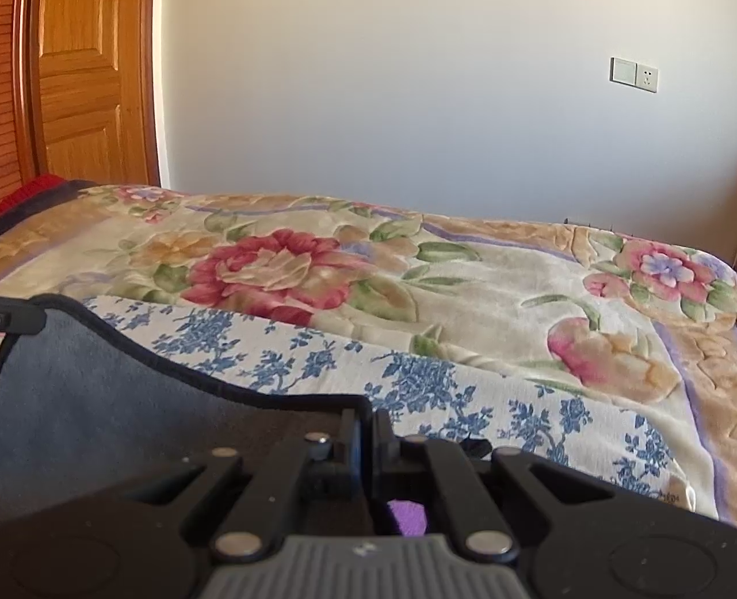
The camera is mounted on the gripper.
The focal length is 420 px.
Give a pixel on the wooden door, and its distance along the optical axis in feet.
(88, 68), 4 feet
